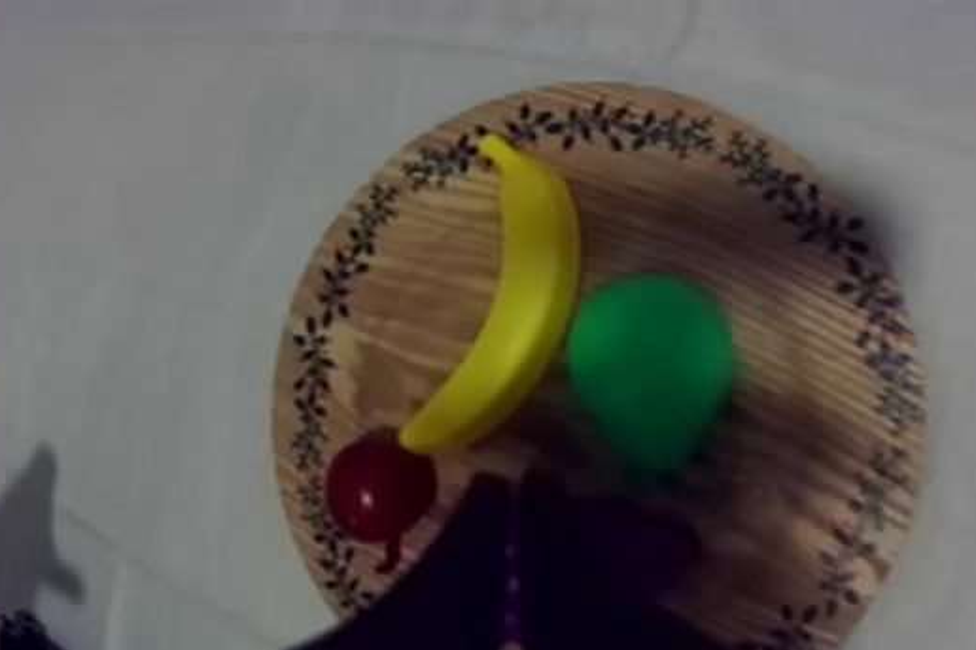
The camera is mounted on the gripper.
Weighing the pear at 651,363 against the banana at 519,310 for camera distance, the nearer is the pear.
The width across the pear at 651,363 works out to 2.5 in.
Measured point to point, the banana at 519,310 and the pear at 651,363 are 2.6 in apart.
